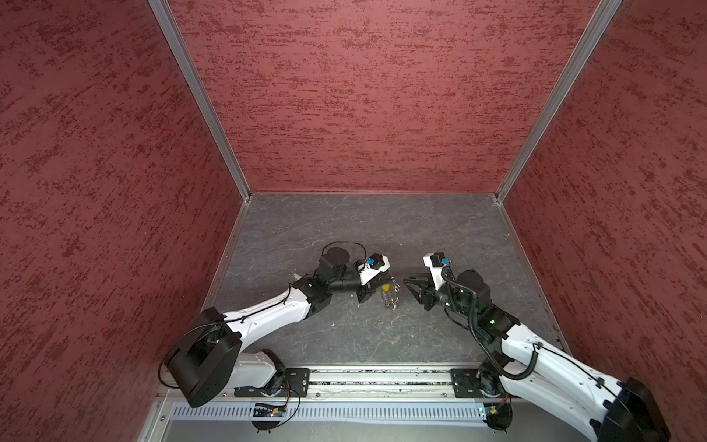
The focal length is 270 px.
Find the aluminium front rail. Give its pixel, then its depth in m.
(434, 384), 0.764 m
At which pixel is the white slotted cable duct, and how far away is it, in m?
(228, 414), 0.711 m
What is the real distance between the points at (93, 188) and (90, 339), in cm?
31.3
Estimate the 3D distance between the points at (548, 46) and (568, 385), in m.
0.907
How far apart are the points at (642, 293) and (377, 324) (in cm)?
68.4
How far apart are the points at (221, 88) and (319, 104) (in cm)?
33.3
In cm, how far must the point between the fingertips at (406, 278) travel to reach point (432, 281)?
10.3
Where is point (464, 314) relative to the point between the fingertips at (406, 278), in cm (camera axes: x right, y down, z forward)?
11.9, 5.8, -12.8
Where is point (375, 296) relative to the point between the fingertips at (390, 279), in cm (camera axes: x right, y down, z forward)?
-3.6, 9.5, 15.6
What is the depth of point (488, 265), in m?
1.007
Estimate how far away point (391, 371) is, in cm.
78.6
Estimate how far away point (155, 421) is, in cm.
69.6
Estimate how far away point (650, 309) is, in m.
0.621
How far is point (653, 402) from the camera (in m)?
0.425
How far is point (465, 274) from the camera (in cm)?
63.0
